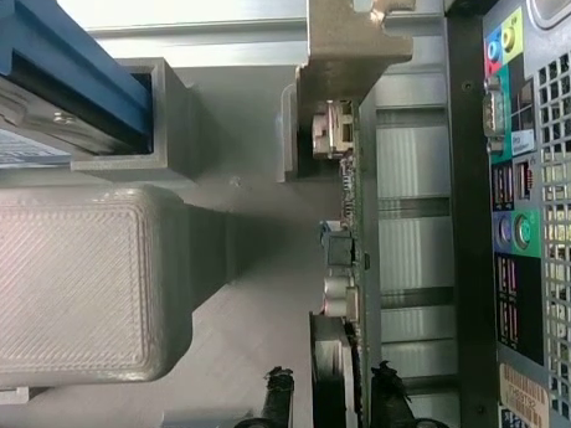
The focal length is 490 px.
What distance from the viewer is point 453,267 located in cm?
21.0

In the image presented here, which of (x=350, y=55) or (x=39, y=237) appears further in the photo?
(x=350, y=55)

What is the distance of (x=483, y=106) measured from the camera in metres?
0.192

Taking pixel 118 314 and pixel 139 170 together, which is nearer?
pixel 118 314

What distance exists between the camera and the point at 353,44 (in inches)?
3.47

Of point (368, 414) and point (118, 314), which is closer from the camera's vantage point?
point (118, 314)

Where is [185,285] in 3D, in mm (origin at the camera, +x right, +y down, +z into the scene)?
(-16, 11, 77)

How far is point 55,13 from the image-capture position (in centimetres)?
10.8

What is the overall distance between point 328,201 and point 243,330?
66 mm

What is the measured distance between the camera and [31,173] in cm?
20.7

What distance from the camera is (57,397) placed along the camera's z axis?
0.207 metres

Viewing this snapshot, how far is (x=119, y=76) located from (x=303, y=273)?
106mm

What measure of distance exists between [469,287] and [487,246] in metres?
0.018

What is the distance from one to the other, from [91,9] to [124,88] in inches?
3.54

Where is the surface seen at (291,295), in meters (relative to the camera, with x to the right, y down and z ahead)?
(0.003, 0.035, 0.208)

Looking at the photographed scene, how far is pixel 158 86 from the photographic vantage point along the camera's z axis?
0.171 metres

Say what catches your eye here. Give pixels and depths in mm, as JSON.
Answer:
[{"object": "gpu", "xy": [338, 298], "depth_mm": 139}]

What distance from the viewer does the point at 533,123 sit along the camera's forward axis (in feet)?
0.527
